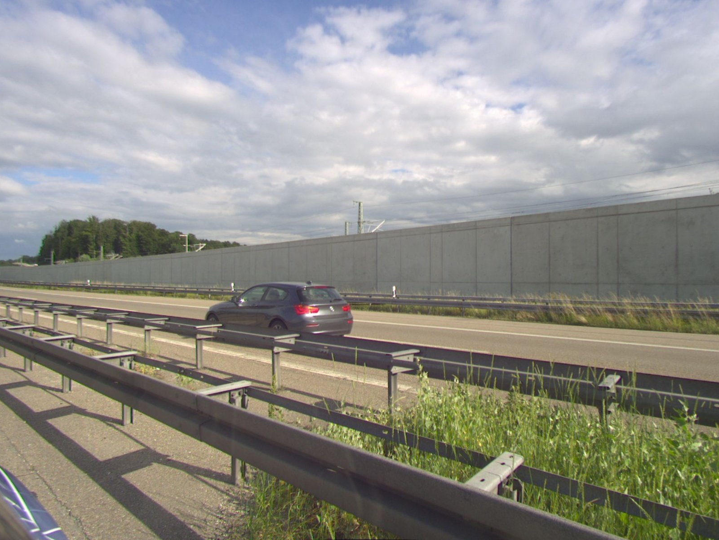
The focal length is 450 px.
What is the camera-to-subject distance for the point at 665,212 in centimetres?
2019

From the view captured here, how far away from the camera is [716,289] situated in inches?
744

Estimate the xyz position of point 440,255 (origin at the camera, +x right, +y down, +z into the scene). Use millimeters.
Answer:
(5149, -899, 28326)

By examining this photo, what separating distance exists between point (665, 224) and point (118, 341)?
22.2 meters

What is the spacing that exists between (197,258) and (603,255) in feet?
129

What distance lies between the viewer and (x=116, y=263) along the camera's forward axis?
59966 millimetres

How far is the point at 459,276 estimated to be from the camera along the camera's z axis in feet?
89.6

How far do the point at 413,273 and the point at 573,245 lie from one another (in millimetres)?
10215

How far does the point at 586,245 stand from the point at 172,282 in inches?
1716

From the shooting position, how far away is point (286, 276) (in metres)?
38.9

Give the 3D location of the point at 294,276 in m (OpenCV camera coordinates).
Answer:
(-5.49, 0.53, 38.14)

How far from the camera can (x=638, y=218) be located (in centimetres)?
2093

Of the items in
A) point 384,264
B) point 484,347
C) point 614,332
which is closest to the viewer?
point 484,347

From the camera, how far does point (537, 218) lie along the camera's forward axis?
79.3 ft

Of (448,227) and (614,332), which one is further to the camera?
(448,227)

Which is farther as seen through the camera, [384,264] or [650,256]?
[384,264]

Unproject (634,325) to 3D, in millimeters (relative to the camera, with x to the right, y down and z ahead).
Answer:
(9740, 1897, 15656)

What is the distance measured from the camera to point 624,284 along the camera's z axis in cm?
2127

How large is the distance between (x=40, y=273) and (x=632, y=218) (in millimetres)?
86487

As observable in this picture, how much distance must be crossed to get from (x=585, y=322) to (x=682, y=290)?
6.71m

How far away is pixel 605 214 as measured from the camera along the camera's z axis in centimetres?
2187

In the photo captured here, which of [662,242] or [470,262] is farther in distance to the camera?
[470,262]

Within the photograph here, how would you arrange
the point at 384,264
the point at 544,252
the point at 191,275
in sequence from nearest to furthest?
the point at 544,252 → the point at 384,264 → the point at 191,275
